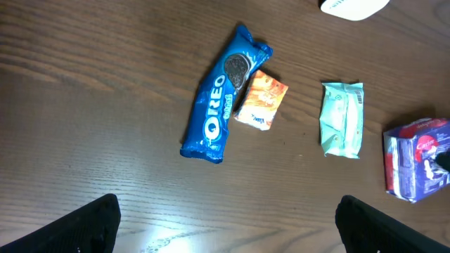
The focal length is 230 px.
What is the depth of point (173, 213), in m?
0.33
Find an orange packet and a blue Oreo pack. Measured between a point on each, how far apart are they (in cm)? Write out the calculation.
Orange packet: at (266, 91), depth ~ 31.4 cm
Blue Oreo pack: at (246, 55), depth ~ 30.2 cm
Gap across the image ~ 5.4 cm
Depth gap = 31.4 - 30.2 = 1.2 cm
Total distance = sqrt(gap across the image**2 + depth gap**2) = sqrt(5.4**2 + 1.2**2) = 5.5 cm
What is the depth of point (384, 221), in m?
0.07
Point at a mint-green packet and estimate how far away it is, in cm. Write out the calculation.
Position in the image: (341, 114)
Edge pixels: (340, 155), (342, 82)
Apparent size = sqrt((342 - 340)**2 + (155 - 82)**2) = 73 px
Real size ~ 11.9 cm
Distance = focal length * real size / apparent size = 230 * 11.9 / 73 = 37.5 cm
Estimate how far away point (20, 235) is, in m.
0.28
